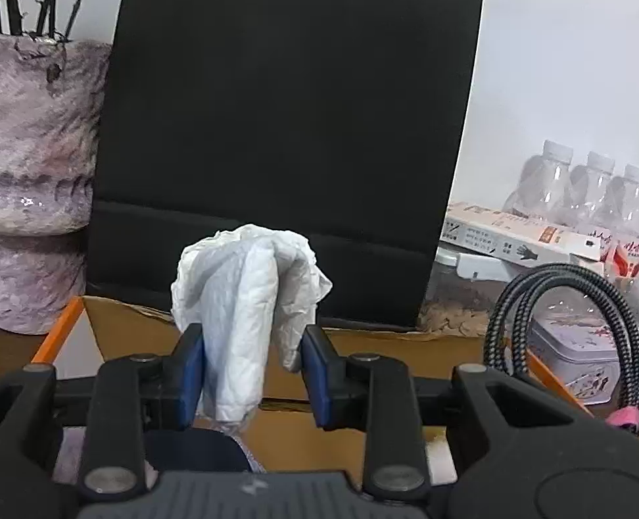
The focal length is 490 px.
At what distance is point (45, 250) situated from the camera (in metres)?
0.336

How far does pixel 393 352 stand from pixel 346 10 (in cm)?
24.0

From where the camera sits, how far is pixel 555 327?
0.427m

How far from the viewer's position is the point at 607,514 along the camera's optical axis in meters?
0.051

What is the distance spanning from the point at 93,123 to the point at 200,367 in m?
0.272

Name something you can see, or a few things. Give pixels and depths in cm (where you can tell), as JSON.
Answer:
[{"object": "black paper bag", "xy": [291, 132], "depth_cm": 32.1}, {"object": "cardboard box", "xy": [389, 346]}]

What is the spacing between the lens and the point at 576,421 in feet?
0.250

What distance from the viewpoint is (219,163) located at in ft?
1.060

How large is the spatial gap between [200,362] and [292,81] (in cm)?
24.0

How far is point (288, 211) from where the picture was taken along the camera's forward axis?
13.34 inches

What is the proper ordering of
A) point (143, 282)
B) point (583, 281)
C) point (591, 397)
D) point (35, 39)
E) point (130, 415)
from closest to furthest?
1. point (130, 415)
2. point (583, 281)
3. point (35, 39)
4. point (143, 282)
5. point (591, 397)

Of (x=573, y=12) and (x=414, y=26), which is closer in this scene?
(x=414, y=26)

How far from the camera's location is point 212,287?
12.9 centimetres

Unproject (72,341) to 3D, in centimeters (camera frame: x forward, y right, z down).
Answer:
(26.5, -14.6, 5.2)

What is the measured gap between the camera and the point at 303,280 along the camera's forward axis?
0.137 meters

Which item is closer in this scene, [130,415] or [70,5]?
[130,415]

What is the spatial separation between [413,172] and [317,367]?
0.245m

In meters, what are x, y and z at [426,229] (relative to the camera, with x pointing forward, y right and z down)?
(0.350, 0.078, -0.021)
